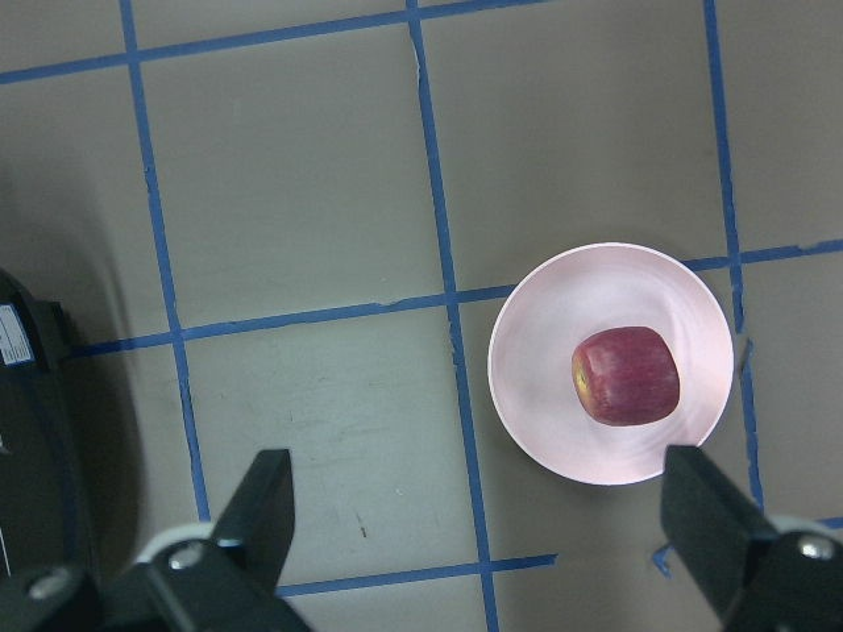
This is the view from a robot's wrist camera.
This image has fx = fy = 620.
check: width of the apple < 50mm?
no
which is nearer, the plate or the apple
the apple
